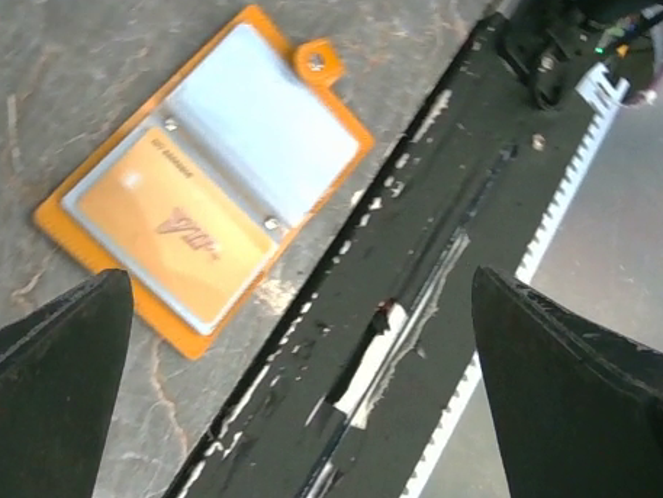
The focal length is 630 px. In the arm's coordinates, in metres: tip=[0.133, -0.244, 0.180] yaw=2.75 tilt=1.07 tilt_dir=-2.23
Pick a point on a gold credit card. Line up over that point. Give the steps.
Gold credit card: at (176, 228)
Going straight down, the gripper lands at: (143, 281)
Gap right in the image ≈ 0.013 m
Gap up in the image ≈ 0.025 m
Image right, in the arm's axes = (cos(yaw), sin(yaw)) = (cos(2.75), sin(2.75)) = (-0.924, 0.382)
Image up, in the arm's axes = (-sin(yaw), cos(yaw)) = (-0.382, -0.924)
Move = gap right · image right + gap up · image up = 0.013 · (-0.924, 0.382) + 0.025 · (-0.382, -0.924) = (-0.022, -0.018) m
New position = tip + move = (0.133, -0.244) + (-0.022, -0.018) = (0.111, -0.262) m
Distance to move = √((-0.022)² + (-0.018)²) = 0.028 m
Lined up to begin with (within 0.02 m)? 0.028 ≥ 0.02, so no
